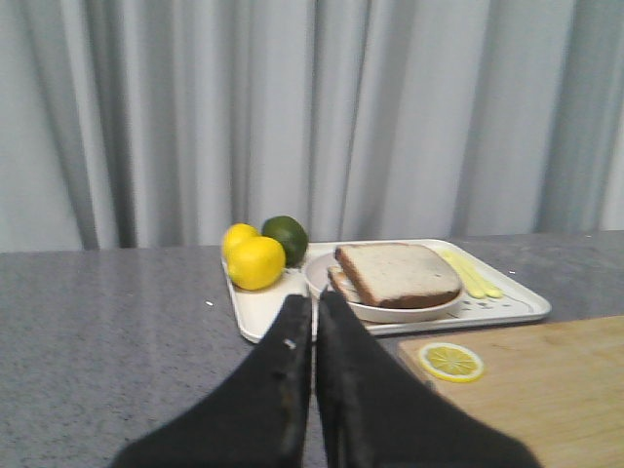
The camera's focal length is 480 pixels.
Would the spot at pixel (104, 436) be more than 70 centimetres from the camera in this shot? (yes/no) no
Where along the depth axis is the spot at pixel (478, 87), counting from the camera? Somewhere near 82.5 centimetres.
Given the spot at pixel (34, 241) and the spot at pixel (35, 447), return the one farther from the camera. It's the spot at pixel (34, 241).
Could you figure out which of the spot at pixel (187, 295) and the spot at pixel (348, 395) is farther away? The spot at pixel (187, 295) is further away.
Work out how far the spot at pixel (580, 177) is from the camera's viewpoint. The camera is 95.0 centimetres from the spot at pixel (580, 177).
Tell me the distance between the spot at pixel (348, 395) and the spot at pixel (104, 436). Roughly 35.6 centimetres.
